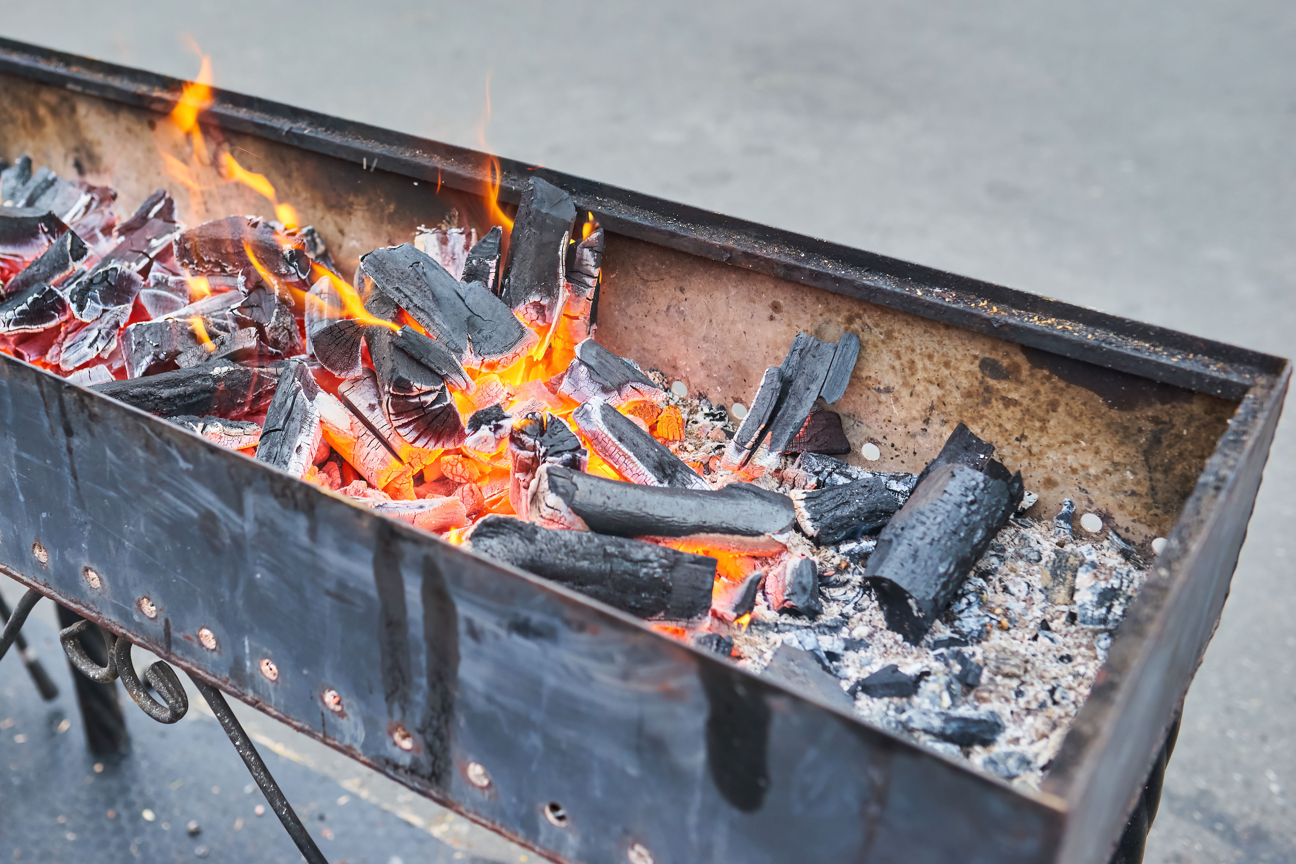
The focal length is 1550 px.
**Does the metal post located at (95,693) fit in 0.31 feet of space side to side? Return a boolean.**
true

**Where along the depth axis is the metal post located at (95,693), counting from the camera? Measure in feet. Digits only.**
5.3

